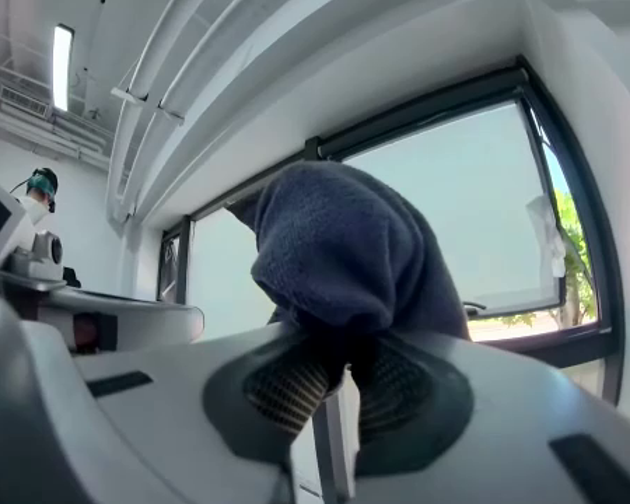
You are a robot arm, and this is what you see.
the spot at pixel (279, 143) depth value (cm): 90
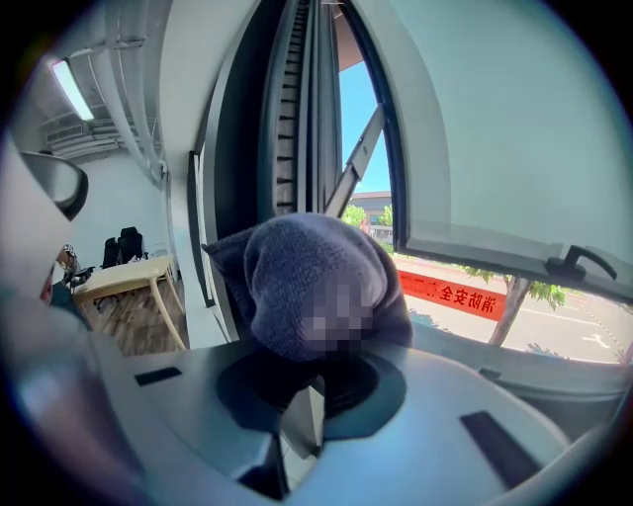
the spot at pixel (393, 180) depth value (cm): 27
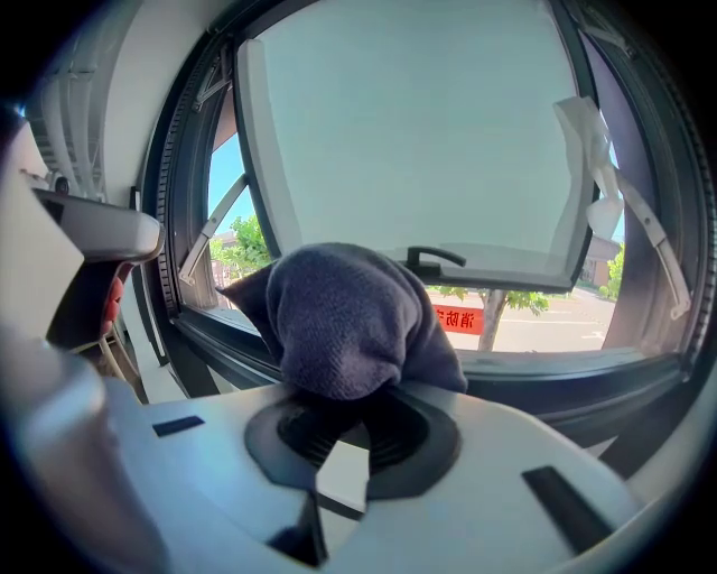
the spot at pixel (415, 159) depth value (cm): 27
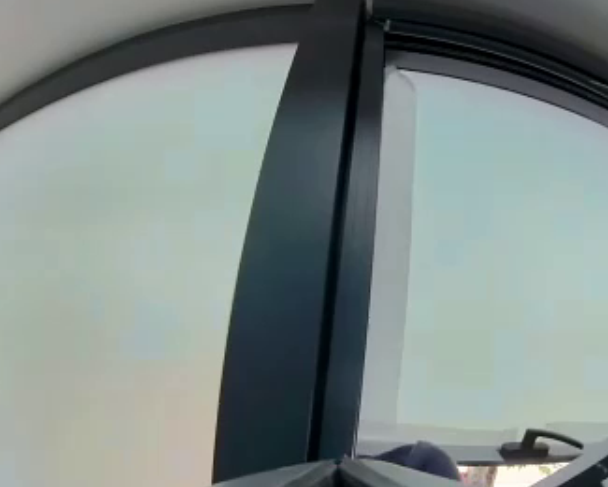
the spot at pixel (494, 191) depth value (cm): 47
